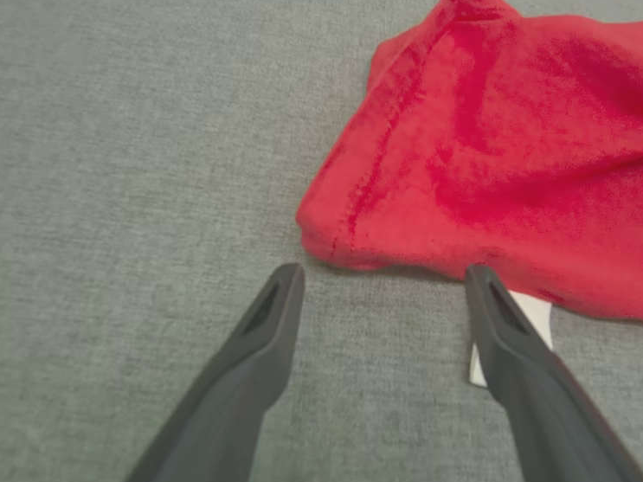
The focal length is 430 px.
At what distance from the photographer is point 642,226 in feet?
0.434

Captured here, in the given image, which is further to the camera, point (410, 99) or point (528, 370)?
point (410, 99)

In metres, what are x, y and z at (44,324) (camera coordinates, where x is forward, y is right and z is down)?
(0.125, -0.074, 0.022)

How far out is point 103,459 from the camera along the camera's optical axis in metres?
0.109

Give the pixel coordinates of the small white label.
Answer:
(533, 316)

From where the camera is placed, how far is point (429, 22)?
0.502ft

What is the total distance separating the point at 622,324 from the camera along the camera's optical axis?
0.126 meters

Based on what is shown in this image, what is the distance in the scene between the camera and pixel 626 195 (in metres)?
0.135

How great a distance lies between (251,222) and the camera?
0.140 metres

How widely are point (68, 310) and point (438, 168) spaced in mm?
118

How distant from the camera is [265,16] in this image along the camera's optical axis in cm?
19.9

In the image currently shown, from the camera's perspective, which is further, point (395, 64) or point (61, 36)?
point (61, 36)

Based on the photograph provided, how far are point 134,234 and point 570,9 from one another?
0.268 metres

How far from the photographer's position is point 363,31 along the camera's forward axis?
19.7cm

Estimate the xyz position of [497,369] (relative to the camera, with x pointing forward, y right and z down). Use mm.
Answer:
(76, 33, 25)

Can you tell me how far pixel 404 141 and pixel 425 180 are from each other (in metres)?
0.015

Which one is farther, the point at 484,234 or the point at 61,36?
the point at 61,36

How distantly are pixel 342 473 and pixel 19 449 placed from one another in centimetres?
7.8
